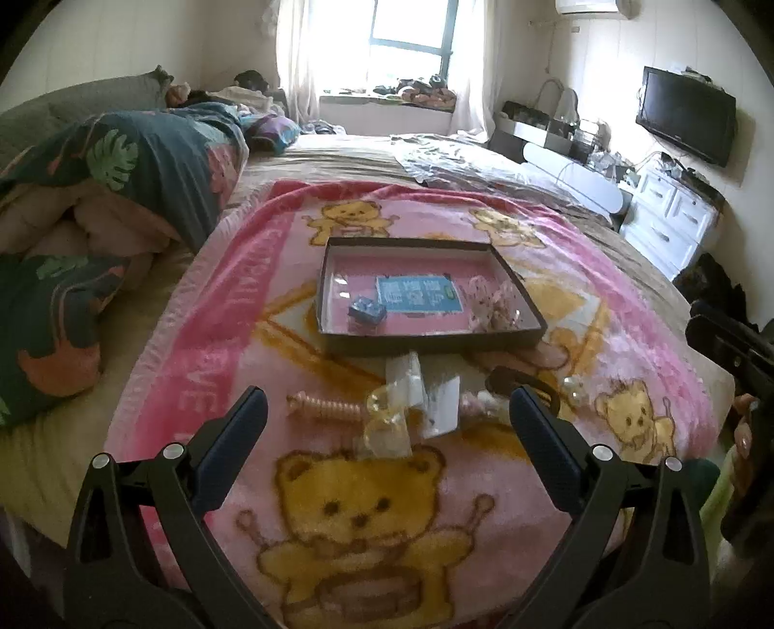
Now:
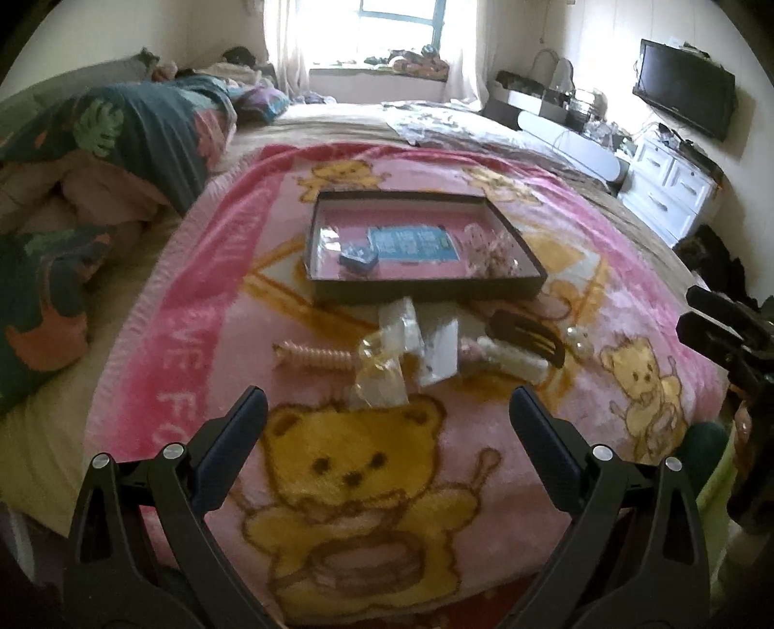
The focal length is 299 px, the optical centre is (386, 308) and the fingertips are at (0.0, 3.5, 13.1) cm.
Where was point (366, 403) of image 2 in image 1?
[373, 453]
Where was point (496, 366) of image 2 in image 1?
[494, 419]
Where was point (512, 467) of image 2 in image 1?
[504, 511]
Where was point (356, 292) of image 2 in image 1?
[364, 346]
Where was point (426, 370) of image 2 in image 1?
[429, 423]
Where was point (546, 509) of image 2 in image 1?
[535, 546]
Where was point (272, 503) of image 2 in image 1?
[285, 539]
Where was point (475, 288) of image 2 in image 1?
[477, 341]
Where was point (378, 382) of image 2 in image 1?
[384, 434]
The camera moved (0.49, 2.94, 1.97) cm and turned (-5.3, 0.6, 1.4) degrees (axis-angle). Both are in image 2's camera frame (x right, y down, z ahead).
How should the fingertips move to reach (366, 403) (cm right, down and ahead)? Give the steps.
In image 1: (373, 453)
Lens distortion: too large to triangulate
Depth by eye ≈ 24.0 cm
Right of the camera ≈ -1.6 cm
Down from the camera ≈ 7.9 cm
From the fingertips = (right, down, depth) - fingertips = (-1.6, 7.9, 24.0) - (0.0, 3.5, 13.1) = (-1.6, 4.4, 10.9) cm
Between the fingers? no
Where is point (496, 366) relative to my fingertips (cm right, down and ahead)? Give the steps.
In image 1: (494, 419)
Lens distortion: too large to triangulate
Depth by eye ≈ 26.9 cm
Right of the camera ≈ 10.5 cm
Down from the camera ≈ 5.6 cm
From the fingertips = (right, down, depth) - fingertips = (10.5, 5.6, 26.9) - (0.0, 3.5, 13.1) = (10.5, 2.1, 13.8) cm
Between the fingers? no
